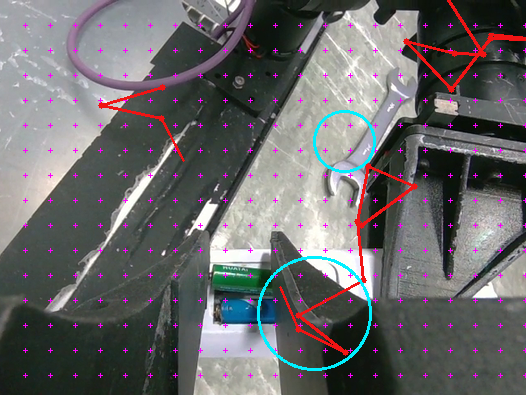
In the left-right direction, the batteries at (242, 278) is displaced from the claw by 2 millimetres right.
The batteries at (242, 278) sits 141 millimetres from the camera.
